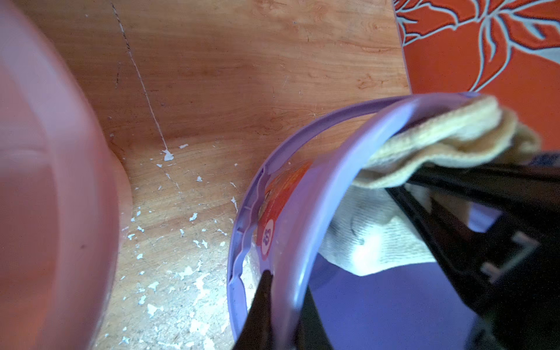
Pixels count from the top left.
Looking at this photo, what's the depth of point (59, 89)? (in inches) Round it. 3 inches
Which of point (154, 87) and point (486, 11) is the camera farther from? Point (486, 11)
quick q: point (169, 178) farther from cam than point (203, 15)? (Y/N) N
